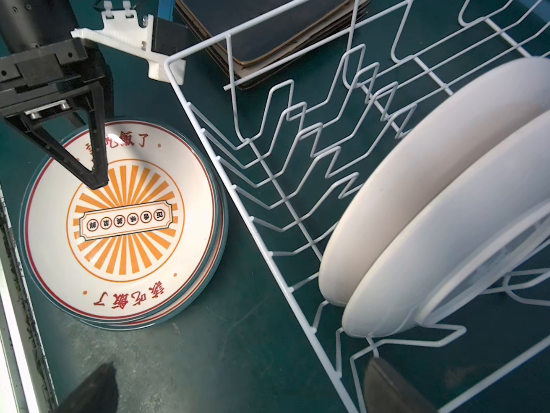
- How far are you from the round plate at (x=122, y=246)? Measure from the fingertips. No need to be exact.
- Around 241 mm to the round plate at (x=122, y=246).
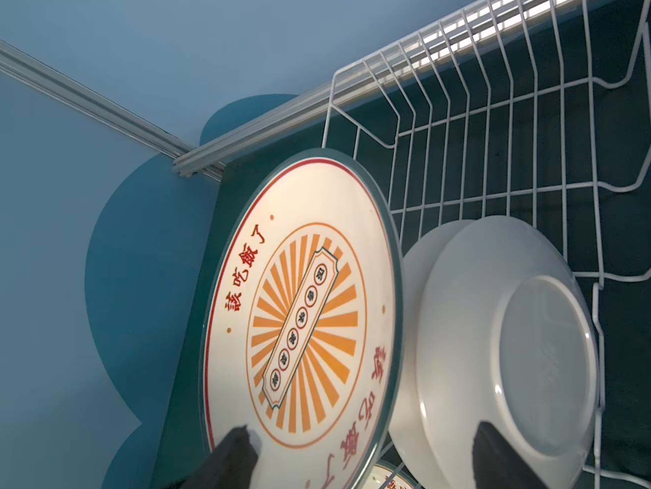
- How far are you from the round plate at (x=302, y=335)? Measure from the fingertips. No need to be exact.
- Around 117 mm to the round plate at (x=302, y=335).
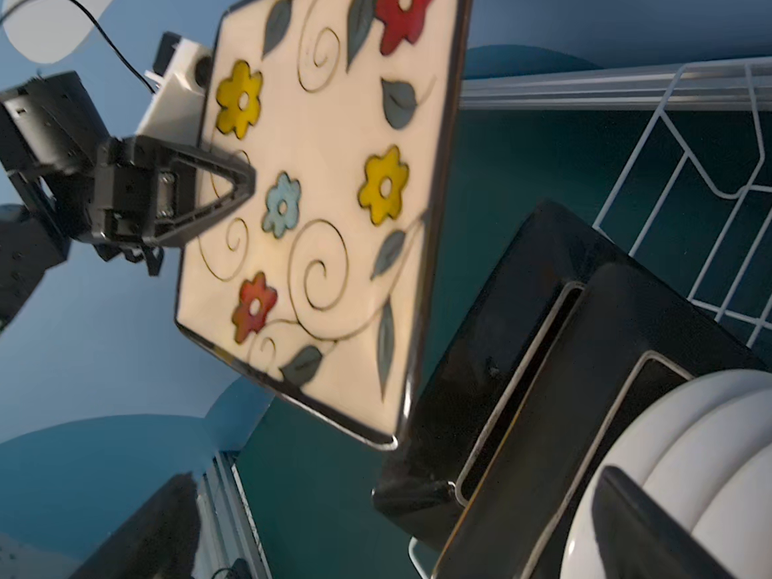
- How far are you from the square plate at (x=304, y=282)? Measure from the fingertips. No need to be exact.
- Around 150 mm to the square plate.
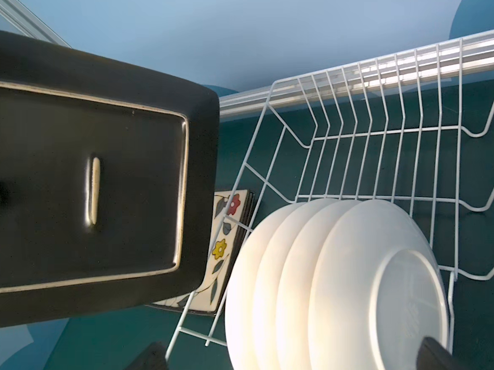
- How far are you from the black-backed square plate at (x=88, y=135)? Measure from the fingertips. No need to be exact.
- Around 218 mm to the black-backed square plate.
